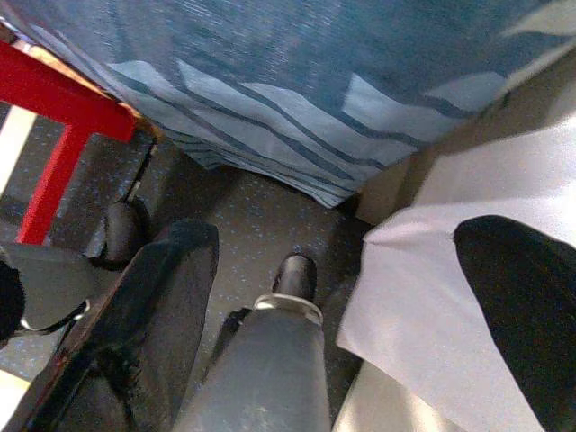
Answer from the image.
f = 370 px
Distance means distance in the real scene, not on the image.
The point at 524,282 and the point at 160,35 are 250 millimetres apart.
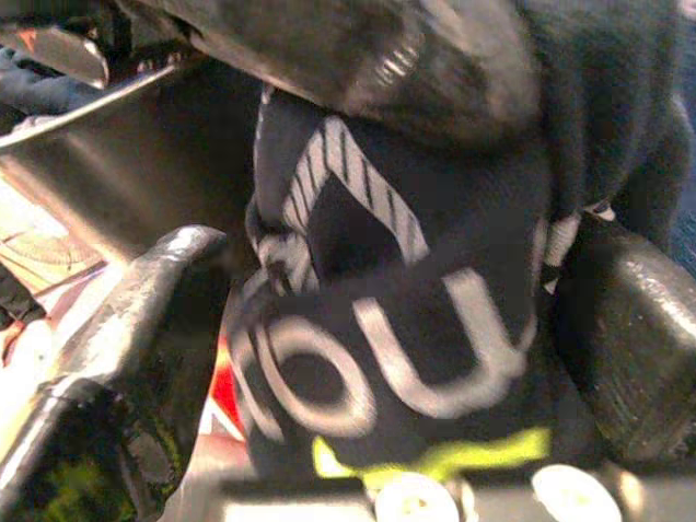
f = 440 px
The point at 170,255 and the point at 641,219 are 96 millimetres apart.
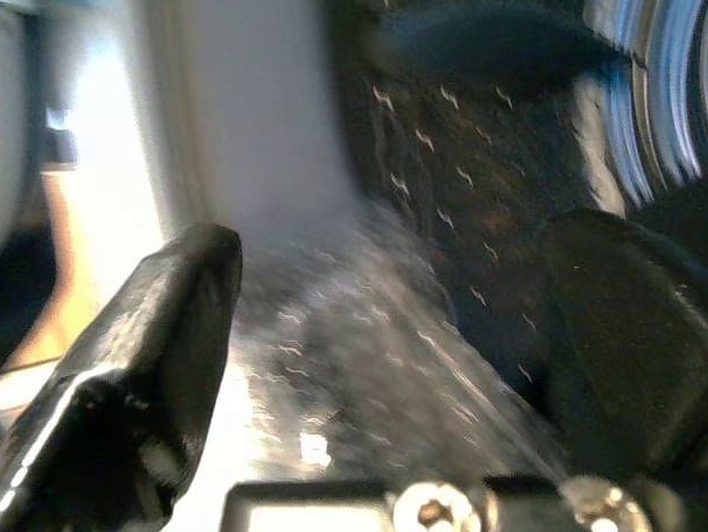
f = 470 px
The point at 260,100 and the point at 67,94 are 75 millimetres apart.
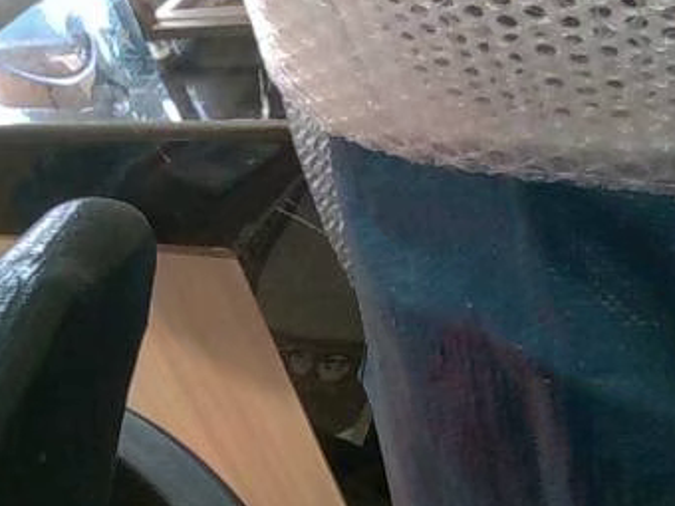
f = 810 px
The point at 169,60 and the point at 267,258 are 149 millimetres apart.
